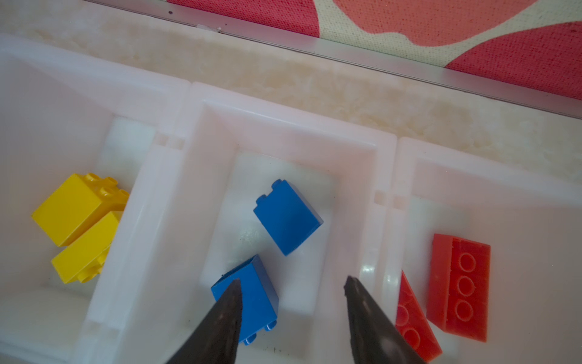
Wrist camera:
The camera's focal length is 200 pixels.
<question>If the camera were level and pointing due south, would the yellow cube at x=79, y=262 be toward the west or east?</question>
<answer>east</answer>
<question>If the image were rotated 180 degrees in its own plane, which side of the yellow brick at x=88, y=196 would the blue square lego at x=289, y=219 be on, right or left?</question>
<answer>left</answer>
<question>Sweeping your gaze down the frame from its upper edge, which would you notice first, the yellow brick at x=88, y=196 or the yellow cube at x=79, y=262?</question>
<answer>the yellow brick</answer>
<question>If the arm is centered on the blue square lego at x=289, y=219 and needs to be centered on the yellow cube at x=79, y=262, does it move left or right in the camera view?</question>
<answer>left</answer>
<question>Starting a slow upward pan at the bottom of the picture, which would a viewer see before the other: the yellow brick at x=88, y=196 or the yellow cube at x=79, y=262?</question>
<answer>the yellow cube</answer>
